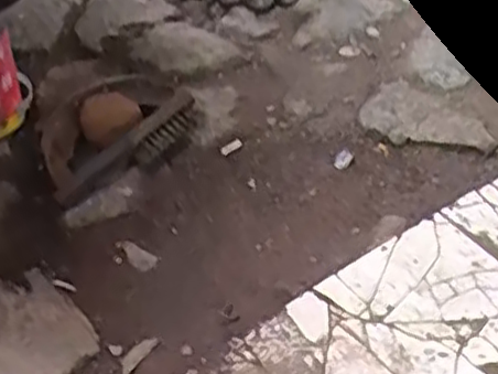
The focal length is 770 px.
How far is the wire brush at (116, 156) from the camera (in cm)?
100.0
